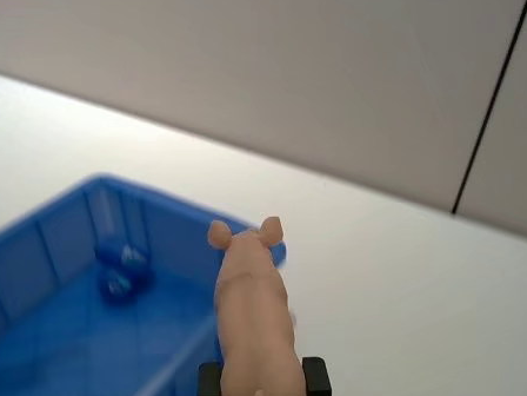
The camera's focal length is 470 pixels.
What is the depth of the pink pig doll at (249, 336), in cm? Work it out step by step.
Physical size: about 2.7 cm
Edges: (219, 339), (293, 333)
Size in the image = sqrt((293 - 219)^2 + (339 - 333)^2) = 74 px
Depth = focal length * physical size / size in the image = 470 * 2.7 / 74 = 17.1 cm
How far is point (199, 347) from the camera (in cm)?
25.3
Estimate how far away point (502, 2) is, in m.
0.36
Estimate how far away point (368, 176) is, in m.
0.51
